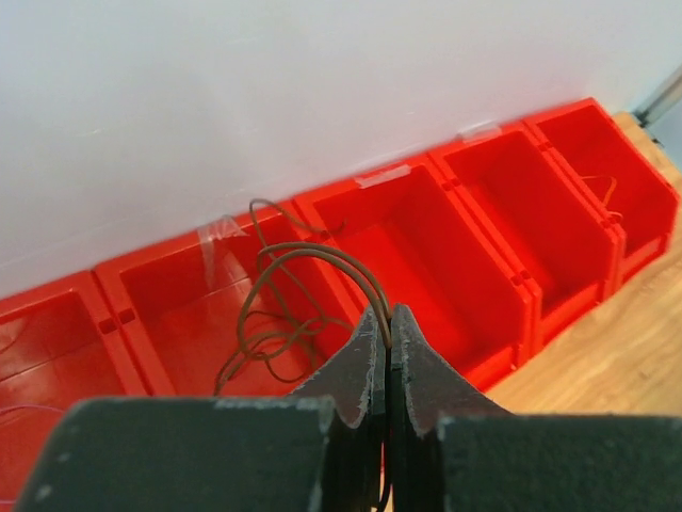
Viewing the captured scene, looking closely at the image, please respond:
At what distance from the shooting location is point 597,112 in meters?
0.46

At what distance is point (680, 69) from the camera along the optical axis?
584mm

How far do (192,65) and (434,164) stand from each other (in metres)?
0.21

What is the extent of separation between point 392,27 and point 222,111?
9.3 cm

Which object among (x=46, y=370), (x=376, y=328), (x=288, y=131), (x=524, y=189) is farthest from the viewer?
(x=524, y=189)

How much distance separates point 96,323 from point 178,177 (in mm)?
86

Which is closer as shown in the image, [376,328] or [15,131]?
[376,328]

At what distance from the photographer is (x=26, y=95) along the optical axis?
0.16 metres

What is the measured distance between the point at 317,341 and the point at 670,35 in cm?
49.6

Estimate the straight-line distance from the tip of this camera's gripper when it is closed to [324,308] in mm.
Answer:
162

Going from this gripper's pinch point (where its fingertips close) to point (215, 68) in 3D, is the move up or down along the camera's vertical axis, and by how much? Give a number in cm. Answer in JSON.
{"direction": "up", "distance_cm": 9.5}

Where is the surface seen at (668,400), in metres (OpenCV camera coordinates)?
(0.309, 0.137, 0.399)

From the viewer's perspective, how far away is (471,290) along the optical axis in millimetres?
358

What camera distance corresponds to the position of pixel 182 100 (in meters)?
0.20

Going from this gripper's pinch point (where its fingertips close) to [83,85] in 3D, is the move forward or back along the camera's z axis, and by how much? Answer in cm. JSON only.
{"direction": "forward", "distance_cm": 2.3}

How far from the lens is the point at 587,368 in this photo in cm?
39.5

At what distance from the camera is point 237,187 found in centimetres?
27.2

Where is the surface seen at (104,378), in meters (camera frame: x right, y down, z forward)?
(-0.147, 0.077, 0.305)

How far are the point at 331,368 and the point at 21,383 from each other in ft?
0.92

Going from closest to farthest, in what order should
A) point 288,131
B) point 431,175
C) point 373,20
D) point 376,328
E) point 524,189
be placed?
1. point 376,328
2. point 373,20
3. point 288,131
4. point 431,175
5. point 524,189

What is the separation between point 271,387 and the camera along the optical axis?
1.079 ft

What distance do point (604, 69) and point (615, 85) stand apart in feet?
0.27

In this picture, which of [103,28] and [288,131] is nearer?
[103,28]

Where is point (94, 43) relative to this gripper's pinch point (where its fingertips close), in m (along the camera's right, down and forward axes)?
(-0.096, -0.089, 0.012)

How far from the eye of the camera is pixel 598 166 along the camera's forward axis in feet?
1.53

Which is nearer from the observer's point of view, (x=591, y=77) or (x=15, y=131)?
(x=15, y=131)

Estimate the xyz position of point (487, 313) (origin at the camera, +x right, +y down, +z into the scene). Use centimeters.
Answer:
(11.6, 4.5, 35.2)
